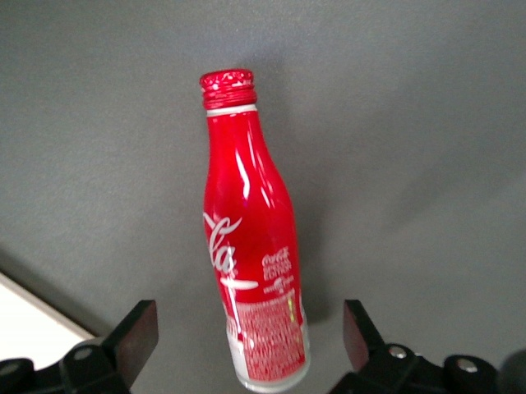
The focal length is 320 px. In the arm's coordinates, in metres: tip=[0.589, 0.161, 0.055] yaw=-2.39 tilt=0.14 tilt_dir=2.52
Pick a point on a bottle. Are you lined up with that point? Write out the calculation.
Bottle: at (249, 215)
Going straight down, the gripper lands at: (247, 289)
Gap right in the image ~ 0.003 m
Gap up in the image ~ 0.041 m
Image right, in the arm's axes = (cos(yaw), sin(yaw)) = (cos(-2.39), sin(-2.39)) = (-0.731, -0.683)
Image up, in the arm's axes = (-sin(yaw), cos(yaw)) = (0.683, -0.731)
Move = gap right * image right + gap up * image up = 0.003 * (-0.731, -0.683) + 0.041 * (0.683, -0.731) = (0.026, -0.032) m
Goal = tip + move = (0.589, 0.161) + (0.026, -0.032) = (0.615, 0.129) m
Distance to move = sqrt(0.026**2 + (-0.032)**2) = 0.041 m
Lined up (within 0.02 m)? 0.041 >= 0.02, so no
